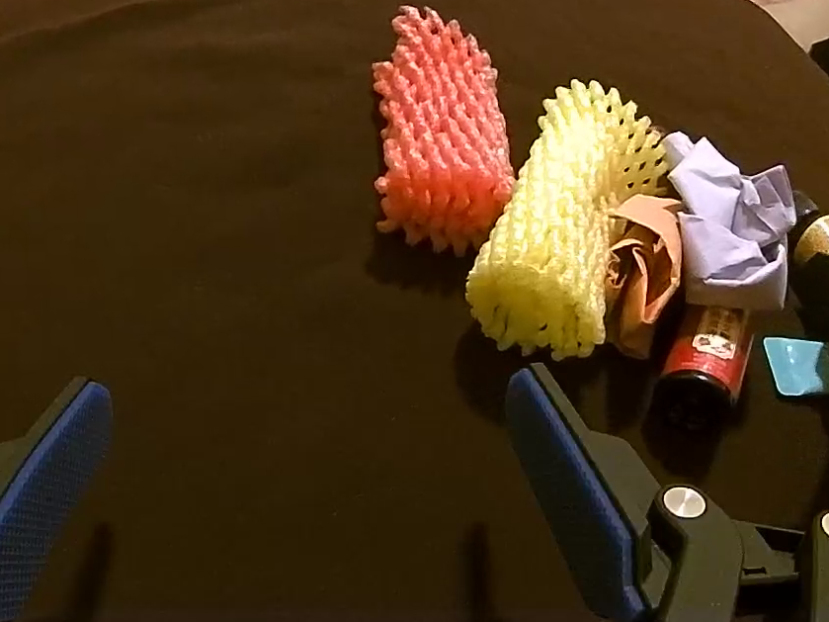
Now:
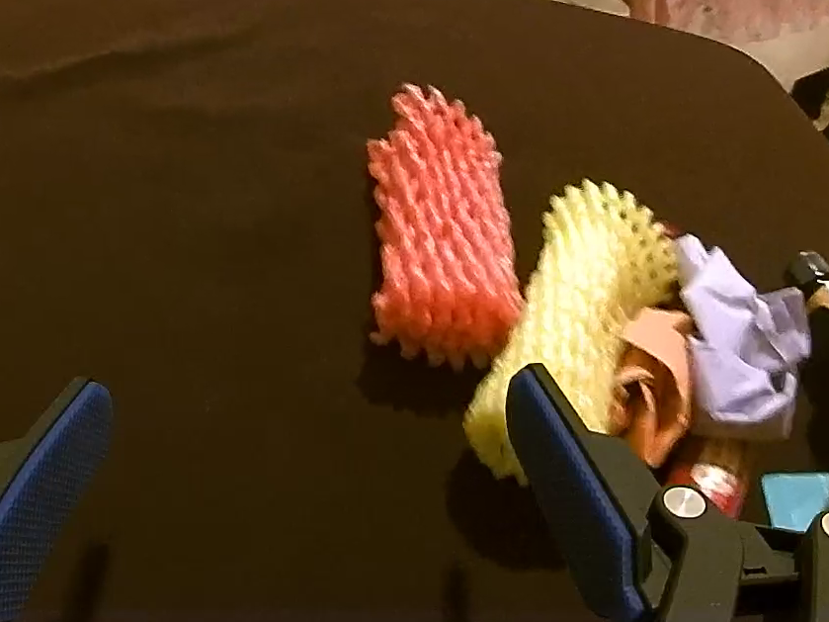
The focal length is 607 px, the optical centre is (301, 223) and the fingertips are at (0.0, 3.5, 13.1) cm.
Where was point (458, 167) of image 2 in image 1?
[455, 76]
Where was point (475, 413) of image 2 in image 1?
[475, 276]
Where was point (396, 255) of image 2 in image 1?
[397, 145]
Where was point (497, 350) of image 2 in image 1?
[493, 225]
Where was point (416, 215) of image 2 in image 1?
[415, 113]
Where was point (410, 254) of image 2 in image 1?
[409, 142]
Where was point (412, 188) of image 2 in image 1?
[411, 91]
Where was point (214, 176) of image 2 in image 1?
[230, 102]
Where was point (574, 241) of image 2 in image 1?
[563, 130]
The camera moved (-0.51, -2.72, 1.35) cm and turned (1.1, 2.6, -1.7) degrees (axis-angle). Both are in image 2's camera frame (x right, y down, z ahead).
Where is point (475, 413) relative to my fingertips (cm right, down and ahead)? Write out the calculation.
In image 1: (475, 276)
Lens distortion: too large to triangulate
Depth by eye ≈ 13.1 cm
Right of the camera ≈ 4.0 cm
Down from the camera ≈ 4.4 cm
Offset = (right, down, depth) - fingertips = (4.0, 4.4, 13.1) - (0.0, 3.5, 13.1) = (4.0, 0.9, 0.0) cm
Between the fingers? maybe
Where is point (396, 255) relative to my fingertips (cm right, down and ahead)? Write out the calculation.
In image 1: (397, 145)
Lens distortion: small
With the camera's turn undone = (397, 145) rotated by (-1.1, -2.6, 1.7) degrees = (371, 160)
Shift in y = 160 - 255 = -95 px
Pixels from centre = 160 - 223 = -63 px
Depth = (focal length * move down - pixels from centre * move ahead) / shift = (607 * (-2.72) - (-63) * 1.35) / (-95) = (-1651.04 - (-85.05)) / (-95) = -1565.99 / (-95) = 16.5 cm
Right of the camera = (x - centre x) * depth / focal length = (396 - 301) * 16.5 / 607 = 2.6 cm
Down from the camera = (y - centre y) * depth / focal length = (255 - 223) * 16.5 / 607 = 0.9 cm
Offset = (right, down, depth) - fingertips = (2.6, 0.9, 16.5) - (0.0, 3.5, 13.1) = (2.6, -2.6, 3.4) cm
Between the fingers? no
